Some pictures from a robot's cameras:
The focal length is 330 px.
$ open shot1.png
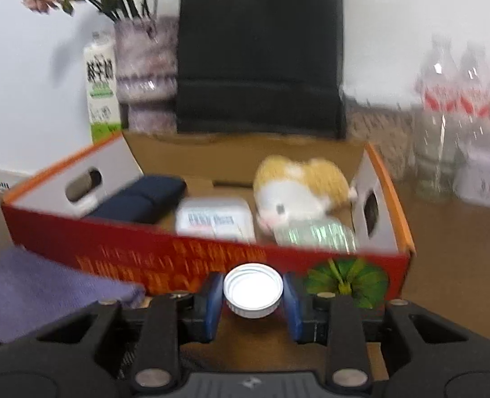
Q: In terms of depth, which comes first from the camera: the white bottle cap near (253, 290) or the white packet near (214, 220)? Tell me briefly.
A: I'd say the white bottle cap.
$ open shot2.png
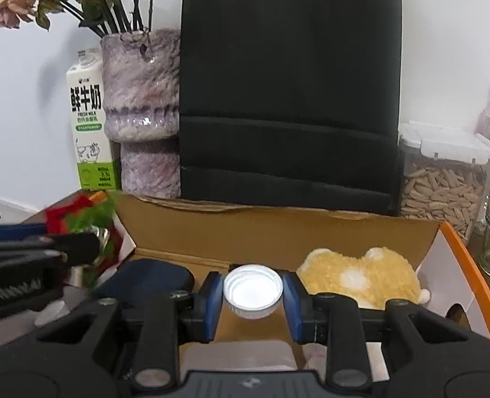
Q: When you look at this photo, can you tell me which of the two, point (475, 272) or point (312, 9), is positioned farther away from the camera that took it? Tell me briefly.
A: The more distant is point (312, 9).
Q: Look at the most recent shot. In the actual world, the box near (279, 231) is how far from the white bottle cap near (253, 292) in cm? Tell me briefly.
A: My estimate is 17.1 cm.
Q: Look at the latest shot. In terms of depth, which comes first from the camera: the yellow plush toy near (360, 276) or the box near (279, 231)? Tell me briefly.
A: Going with the yellow plush toy.
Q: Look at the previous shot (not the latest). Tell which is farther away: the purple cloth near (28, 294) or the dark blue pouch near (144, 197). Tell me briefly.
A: The dark blue pouch is more distant.
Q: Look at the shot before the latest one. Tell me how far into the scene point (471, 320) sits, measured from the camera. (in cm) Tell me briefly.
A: I'd estimate 21.1 cm.
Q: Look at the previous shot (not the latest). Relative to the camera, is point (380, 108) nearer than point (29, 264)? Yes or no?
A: No.
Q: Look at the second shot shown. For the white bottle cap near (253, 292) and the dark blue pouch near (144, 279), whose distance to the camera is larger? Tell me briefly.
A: The dark blue pouch is farther.
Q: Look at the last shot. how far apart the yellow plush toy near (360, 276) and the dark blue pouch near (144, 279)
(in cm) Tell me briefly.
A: Around 17.0 cm, point to point.
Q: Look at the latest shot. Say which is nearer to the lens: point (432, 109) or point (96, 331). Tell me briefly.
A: Point (96, 331) is closest.
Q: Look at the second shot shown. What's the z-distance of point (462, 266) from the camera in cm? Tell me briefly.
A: I'd say 20.3 cm.
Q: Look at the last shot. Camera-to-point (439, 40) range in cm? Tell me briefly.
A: The camera is 34.7 cm from point (439, 40).
